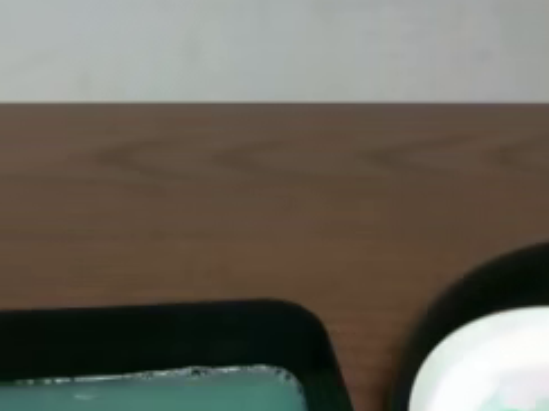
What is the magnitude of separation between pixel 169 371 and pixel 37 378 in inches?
2.35

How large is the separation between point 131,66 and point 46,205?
169 mm

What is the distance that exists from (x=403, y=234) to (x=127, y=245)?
0.166 metres

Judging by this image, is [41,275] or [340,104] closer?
[41,275]

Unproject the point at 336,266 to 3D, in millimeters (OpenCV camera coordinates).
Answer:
(34, 34, 416)

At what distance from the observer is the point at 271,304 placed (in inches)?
13.27

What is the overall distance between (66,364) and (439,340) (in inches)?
6.94

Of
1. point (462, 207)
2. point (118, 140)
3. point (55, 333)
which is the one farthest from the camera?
point (118, 140)

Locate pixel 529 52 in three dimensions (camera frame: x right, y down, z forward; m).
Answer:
(0.207, -0.125, 0.616)

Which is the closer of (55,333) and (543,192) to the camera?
(55,333)

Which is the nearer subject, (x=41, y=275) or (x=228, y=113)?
(x=41, y=275)

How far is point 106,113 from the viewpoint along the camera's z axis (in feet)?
1.900

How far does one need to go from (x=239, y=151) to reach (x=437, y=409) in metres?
0.267

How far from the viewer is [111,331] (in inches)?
12.88

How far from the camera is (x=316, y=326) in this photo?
13.00 inches

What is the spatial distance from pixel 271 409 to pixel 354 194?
0.676 ft

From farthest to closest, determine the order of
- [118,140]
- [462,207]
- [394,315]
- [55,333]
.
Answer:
[118,140], [462,207], [394,315], [55,333]

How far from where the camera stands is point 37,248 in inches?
16.22

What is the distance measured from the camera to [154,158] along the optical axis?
0.514 m

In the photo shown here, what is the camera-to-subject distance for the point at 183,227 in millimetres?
441

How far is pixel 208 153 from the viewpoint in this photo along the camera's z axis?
1.725 feet

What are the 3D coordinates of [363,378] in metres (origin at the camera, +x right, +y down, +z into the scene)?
(0.040, 0.080, 0.341)

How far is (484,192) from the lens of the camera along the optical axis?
19.70 inches
